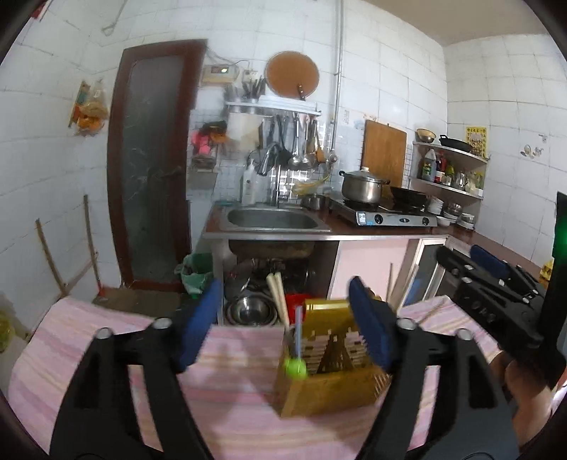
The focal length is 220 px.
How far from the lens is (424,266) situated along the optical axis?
125.8 cm

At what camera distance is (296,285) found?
141.6 cm

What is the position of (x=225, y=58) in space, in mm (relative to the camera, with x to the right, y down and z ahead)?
(-376, -1087, 1083)

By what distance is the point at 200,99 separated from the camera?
45.33 inches

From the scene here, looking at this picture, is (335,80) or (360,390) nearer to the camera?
(360,390)

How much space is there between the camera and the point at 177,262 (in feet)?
4.871

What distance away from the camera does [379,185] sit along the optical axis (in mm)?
1157

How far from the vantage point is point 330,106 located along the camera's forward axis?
52.78 inches

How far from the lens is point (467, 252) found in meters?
1.043

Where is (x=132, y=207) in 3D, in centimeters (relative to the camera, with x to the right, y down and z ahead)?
(-107.6, -12.7, 128.9)

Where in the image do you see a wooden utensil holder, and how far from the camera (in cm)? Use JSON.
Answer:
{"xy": [329, 375], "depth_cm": 18.5}

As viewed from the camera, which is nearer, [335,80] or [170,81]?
[170,81]

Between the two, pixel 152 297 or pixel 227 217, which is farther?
pixel 152 297

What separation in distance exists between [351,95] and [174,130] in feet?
4.120

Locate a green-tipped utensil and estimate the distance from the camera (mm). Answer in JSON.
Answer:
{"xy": [295, 368], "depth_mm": 171}

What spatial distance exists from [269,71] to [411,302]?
1.897 metres

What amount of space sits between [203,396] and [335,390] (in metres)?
0.192

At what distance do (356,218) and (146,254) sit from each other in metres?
1.473

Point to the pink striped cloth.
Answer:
(88,339)

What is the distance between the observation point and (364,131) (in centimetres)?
145.6

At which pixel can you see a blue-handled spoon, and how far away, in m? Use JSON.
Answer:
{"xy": [298, 333], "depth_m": 0.202}
